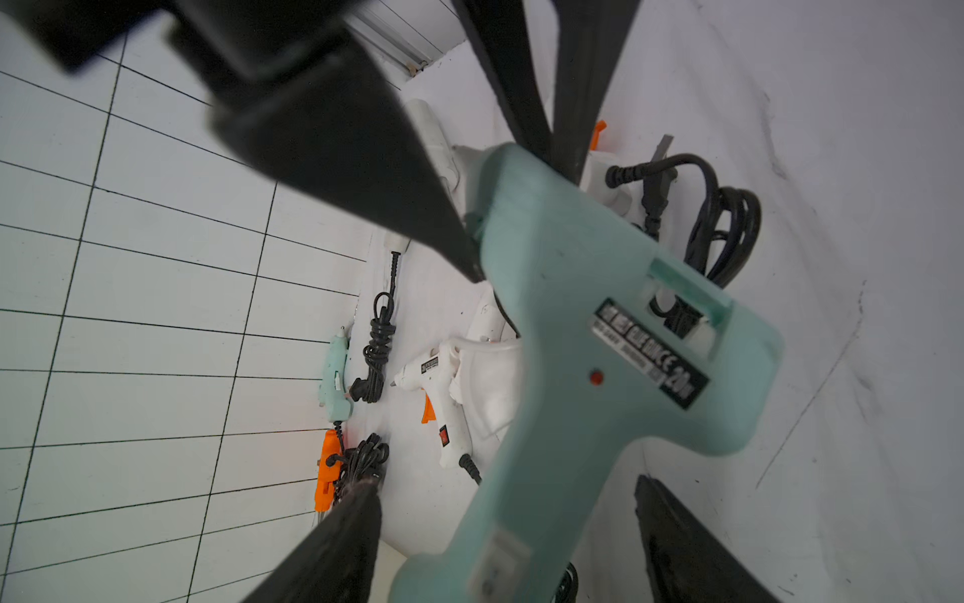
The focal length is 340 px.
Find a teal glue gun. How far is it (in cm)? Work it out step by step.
Pixel: (333, 398)
Opposite edges: (331, 340), (336, 421)
Apparent span = √((336 - 331)² + (421 - 340)²) = 81 px
Physical span ≈ 11.4 cm
Distance from the camera = focal length × physical span / apparent span = 340 × 11.4 / 81 = 47.9 cm
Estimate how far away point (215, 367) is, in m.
0.453
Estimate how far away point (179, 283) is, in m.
0.424
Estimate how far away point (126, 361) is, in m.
0.396
